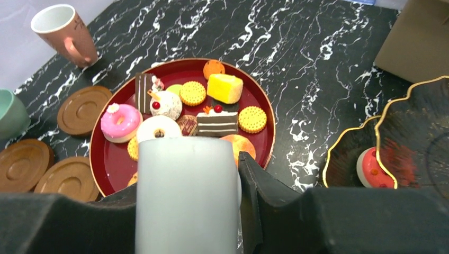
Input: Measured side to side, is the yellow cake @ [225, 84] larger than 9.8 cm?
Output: no
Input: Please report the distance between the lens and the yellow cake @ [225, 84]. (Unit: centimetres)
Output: around 37 cm
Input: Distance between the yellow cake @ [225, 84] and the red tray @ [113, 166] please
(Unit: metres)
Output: around 0.23 m
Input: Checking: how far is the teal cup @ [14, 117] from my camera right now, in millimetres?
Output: around 393 mm
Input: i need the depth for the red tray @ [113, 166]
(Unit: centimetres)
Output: around 37 cm
